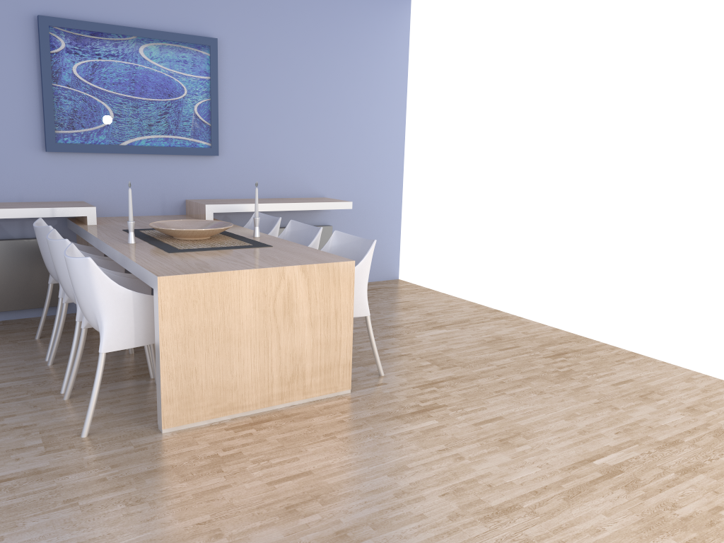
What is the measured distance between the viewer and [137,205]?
4.84m

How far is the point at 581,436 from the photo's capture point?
2921 millimetres

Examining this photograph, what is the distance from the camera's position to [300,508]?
226 centimetres

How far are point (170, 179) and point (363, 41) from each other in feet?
7.12

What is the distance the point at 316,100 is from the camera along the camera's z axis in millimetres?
5521

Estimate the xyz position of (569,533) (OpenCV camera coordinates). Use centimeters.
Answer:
(72, 91, 217)

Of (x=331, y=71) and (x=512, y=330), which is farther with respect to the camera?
(x=331, y=71)

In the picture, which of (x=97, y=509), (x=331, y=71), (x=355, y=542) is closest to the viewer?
(x=355, y=542)

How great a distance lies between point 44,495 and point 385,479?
1.27 metres

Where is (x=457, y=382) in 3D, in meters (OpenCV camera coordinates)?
(0.54, 0.63, 3.56)

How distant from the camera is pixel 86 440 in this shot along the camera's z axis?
2724 mm

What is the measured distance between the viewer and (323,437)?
9.28 ft

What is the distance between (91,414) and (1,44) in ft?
9.31

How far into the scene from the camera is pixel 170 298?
8.92ft

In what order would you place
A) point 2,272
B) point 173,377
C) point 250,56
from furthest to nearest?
point 250,56
point 2,272
point 173,377

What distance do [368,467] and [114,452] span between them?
1066mm

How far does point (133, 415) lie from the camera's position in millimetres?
2988

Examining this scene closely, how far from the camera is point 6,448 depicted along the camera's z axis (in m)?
2.63

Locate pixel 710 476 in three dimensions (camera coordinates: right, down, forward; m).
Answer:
(1.44, 0.85, 2.59)

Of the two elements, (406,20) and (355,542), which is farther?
(406,20)

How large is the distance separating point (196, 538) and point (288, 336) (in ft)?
3.84

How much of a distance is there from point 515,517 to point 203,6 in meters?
4.31

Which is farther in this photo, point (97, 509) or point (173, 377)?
point (173, 377)
